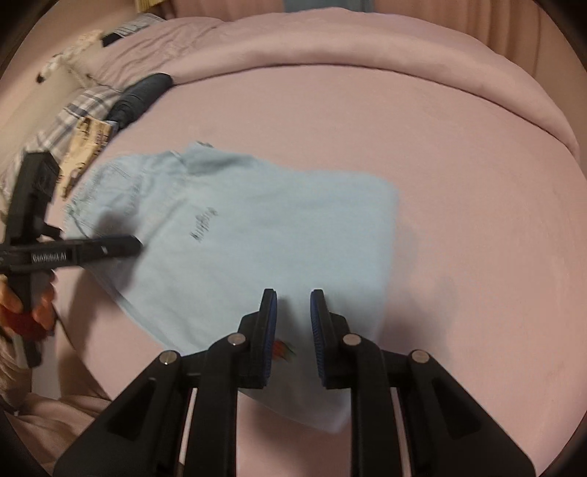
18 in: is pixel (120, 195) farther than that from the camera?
No.
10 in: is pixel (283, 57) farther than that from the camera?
Yes.
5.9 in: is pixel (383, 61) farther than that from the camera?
Yes.
